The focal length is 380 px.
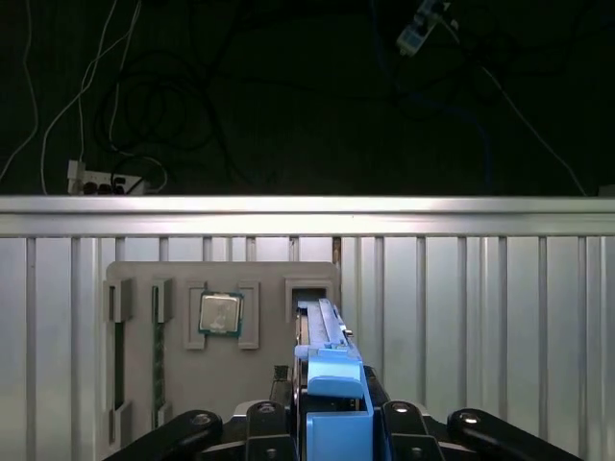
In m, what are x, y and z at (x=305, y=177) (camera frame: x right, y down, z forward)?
(-0.001, -0.186, 1.175)

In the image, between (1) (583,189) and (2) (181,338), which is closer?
(2) (181,338)

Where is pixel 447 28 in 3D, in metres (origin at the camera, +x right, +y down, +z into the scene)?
(0.450, -0.665, 1.198)

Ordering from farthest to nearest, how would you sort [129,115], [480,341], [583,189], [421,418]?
[583,189]
[129,115]
[480,341]
[421,418]

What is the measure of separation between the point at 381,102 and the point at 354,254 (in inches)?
37.99

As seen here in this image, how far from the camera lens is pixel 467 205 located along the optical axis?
35.6cm

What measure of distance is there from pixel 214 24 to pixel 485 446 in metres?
1.313

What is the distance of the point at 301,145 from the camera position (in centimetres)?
117.5

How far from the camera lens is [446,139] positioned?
1208mm

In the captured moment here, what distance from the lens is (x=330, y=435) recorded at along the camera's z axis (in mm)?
115

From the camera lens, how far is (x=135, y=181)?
44.58 inches

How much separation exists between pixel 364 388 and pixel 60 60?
1.405 metres

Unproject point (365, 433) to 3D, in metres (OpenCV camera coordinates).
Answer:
(0.018, 0.059, 0.115)

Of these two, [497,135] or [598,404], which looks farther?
[497,135]

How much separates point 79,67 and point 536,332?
1349mm

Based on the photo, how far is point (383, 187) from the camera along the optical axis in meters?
1.195

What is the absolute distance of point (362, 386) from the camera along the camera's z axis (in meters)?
0.128

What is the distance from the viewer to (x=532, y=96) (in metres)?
1.225

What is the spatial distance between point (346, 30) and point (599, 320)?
1.103 m

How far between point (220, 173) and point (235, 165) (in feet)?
0.171

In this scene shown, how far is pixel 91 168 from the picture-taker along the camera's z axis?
44.88 inches

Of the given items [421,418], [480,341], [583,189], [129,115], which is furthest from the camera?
[583,189]

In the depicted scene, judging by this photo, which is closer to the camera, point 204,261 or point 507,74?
point 204,261
